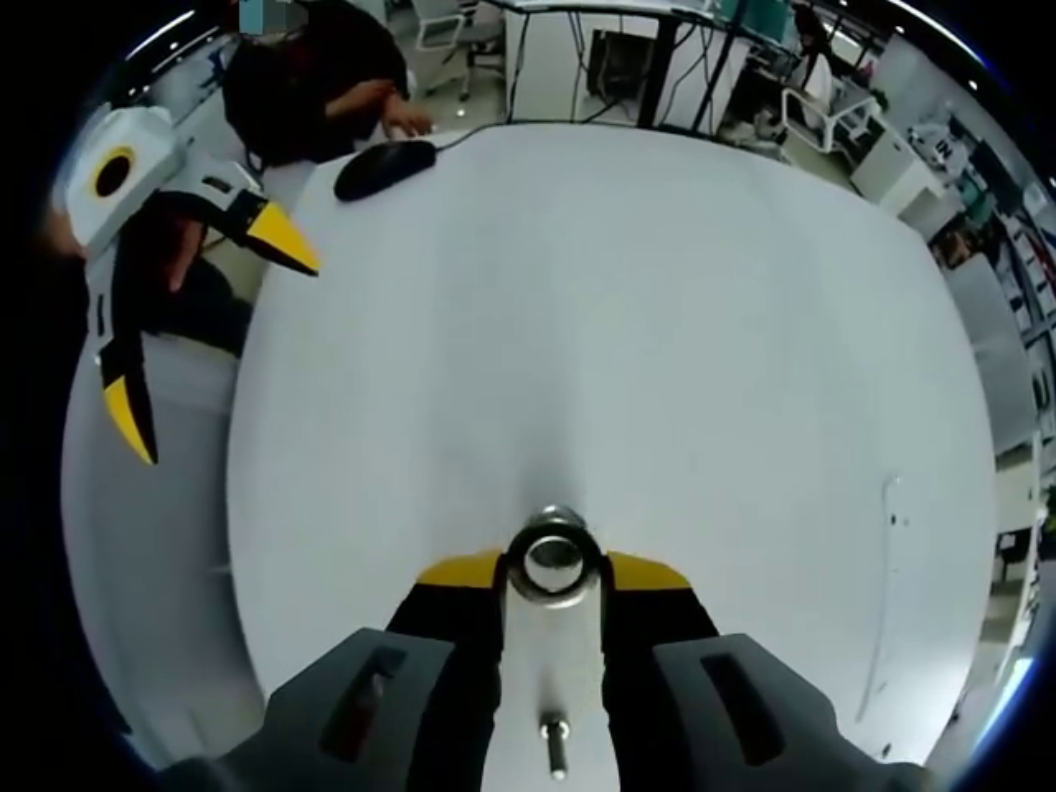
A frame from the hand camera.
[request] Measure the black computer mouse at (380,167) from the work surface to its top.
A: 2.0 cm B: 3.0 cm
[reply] B
